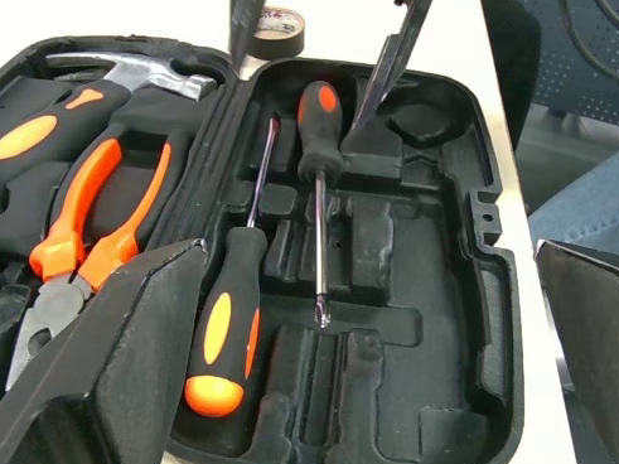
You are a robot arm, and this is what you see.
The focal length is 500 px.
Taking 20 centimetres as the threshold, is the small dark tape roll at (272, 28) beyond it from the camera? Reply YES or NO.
YES
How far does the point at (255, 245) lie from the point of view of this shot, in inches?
9.0 inches
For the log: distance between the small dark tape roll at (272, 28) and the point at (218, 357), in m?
0.280 metres
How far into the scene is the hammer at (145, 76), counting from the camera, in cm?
30.9 centimetres
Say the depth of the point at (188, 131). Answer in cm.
27.7 centimetres
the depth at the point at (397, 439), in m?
0.188 metres
